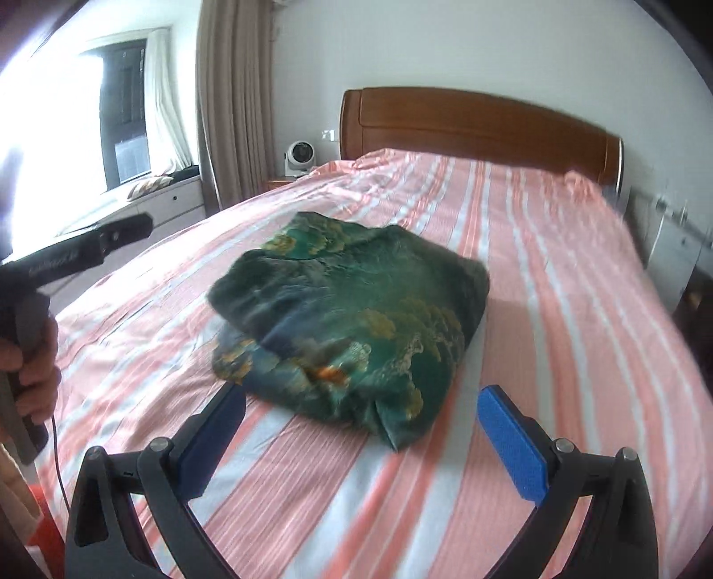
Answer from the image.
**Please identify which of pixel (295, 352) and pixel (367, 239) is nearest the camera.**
Closer: pixel (295, 352)

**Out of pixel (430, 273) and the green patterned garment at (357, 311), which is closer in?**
That's the green patterned garment at (357, 311).

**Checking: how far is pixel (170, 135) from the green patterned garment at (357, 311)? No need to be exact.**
The distance is about 2423 mm.

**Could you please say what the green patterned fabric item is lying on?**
It is lying on a bed with a pink and white striped cover.

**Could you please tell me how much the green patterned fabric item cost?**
Sorry, the photo can't show that.

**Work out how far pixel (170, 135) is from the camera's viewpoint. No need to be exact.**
1498 mm, roughly.

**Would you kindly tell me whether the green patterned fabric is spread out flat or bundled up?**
It is bundled up in a loosely folded pile.

